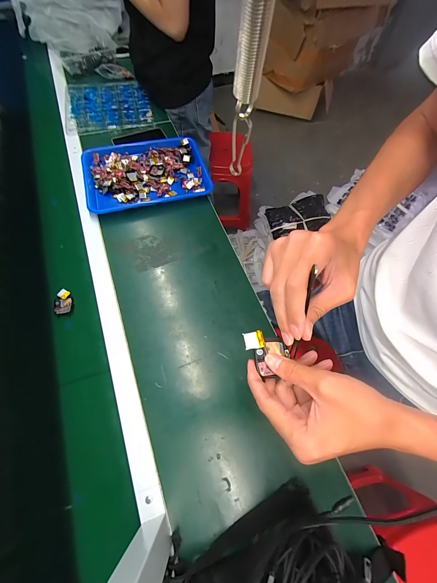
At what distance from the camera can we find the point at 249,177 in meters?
1.207

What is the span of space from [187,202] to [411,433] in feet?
2.137

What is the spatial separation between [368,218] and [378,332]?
0.182 meters

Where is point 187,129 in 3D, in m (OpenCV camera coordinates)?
(-0.111, -0.576, 0.908)

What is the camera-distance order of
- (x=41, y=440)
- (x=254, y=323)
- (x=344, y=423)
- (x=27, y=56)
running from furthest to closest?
1. (x=27, y=56)
2. (x=41, y=440)
3. (x=254, y=323)
4. (x=344, y=423)

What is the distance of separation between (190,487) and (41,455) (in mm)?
602

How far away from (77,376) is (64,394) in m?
0.035

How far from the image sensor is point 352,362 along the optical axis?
0.481m

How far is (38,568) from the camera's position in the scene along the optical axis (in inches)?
22.70

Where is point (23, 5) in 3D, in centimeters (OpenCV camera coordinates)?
(-70.7, -103.5, 92.2)

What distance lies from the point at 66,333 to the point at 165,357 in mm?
214

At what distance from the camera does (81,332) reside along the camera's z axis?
0.534 metres

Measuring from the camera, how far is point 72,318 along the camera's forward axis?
1.771 ft

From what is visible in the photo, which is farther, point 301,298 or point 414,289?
point 414,289

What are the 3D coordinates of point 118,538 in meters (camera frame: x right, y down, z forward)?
(-0.146, 0.361, 0.372)

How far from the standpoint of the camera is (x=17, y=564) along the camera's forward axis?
1.855 feet

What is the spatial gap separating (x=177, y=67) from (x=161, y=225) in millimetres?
469

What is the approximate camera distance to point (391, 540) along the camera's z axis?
63.3cm

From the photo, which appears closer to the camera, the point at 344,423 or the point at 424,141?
the point at 344,423

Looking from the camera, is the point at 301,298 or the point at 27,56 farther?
the point at 27,56

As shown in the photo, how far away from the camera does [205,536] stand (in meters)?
0.394

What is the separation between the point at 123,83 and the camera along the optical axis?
3.040 ft

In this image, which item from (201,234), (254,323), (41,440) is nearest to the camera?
(254,323)
